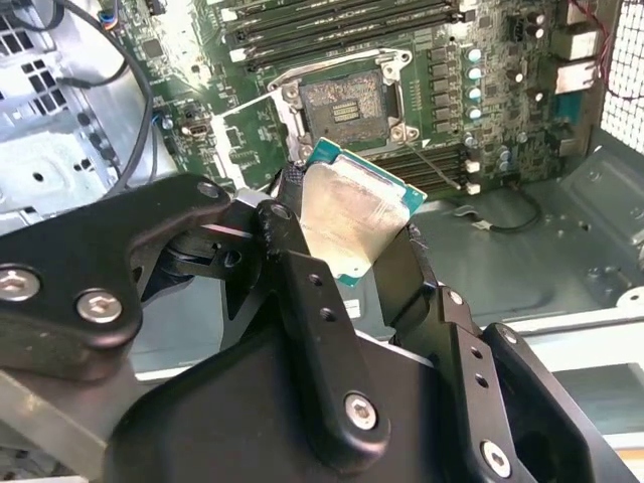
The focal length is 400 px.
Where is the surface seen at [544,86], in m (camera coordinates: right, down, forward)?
(0.156, -0.107, 0.275)

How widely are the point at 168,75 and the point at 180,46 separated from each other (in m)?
0.02

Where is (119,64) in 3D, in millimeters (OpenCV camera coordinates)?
(-148, -129, 291)

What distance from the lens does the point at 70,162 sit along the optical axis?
0.24 m

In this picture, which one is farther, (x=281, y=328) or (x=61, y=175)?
(x=61, y=175)

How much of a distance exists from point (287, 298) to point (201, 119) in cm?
25.7

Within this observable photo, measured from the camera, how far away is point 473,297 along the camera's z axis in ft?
0.82

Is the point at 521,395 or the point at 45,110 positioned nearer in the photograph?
the point at 521,395

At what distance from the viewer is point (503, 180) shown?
12.88 inches

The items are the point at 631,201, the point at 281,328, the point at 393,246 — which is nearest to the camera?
the point at 281,328

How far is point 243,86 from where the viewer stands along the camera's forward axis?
0.944ft

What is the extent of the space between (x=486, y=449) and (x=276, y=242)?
6.1cm

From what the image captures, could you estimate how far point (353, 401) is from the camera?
63mm

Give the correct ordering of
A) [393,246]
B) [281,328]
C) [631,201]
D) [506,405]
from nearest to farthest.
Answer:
1. [281,328]
2. [506,405]
3. [393,246]
4. [631,201]

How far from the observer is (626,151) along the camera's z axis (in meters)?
0.24

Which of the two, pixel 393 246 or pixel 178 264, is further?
pixel 393 246

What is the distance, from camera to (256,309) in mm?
94

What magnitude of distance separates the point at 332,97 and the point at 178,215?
0.732 feet

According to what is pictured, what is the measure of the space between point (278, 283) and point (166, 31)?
25.3 centimetres

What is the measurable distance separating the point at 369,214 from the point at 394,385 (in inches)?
3.02

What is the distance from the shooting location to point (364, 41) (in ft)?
0.88

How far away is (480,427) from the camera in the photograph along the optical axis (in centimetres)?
7.1

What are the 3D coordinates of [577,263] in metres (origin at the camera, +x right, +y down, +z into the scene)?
(0.160, 0.015, 0.247)
